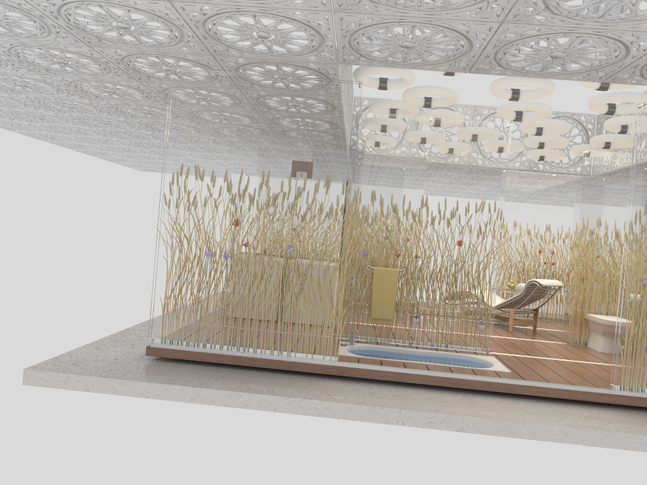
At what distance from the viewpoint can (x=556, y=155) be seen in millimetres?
10355

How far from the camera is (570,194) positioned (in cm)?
993

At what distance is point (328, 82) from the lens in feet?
17.0

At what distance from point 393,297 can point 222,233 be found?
2.15 metres

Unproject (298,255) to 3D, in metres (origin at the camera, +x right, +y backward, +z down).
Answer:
(-0.23, -5.20, 0.12)

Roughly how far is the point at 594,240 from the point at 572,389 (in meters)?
3.07

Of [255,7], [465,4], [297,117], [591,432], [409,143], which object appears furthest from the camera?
[409,143]

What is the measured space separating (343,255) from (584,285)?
4.05 m

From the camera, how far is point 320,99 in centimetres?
518

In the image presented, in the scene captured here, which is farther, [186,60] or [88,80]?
[88,80]

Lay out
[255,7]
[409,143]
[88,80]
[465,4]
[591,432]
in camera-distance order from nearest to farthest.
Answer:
[465,4], [255,7], [591,432], [409,143], [88,80]

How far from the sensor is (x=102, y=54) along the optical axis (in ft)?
18.6

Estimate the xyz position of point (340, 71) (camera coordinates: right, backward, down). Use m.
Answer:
(0.19, -5.97, -1.82)

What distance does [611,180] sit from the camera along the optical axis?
293 inches

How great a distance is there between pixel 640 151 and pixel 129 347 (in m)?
5.27

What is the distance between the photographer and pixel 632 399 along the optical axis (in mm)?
5051

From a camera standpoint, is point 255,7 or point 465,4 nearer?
point 465,4

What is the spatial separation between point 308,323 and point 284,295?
337 mm

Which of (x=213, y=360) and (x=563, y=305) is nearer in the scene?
(x=213, y=360)

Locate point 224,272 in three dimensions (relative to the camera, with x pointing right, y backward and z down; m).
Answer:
(-0.93, -5.25, 0.28)

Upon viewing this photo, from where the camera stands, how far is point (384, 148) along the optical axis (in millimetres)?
6390

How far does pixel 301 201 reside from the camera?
520cm

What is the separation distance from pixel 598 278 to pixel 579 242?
21.8 inches
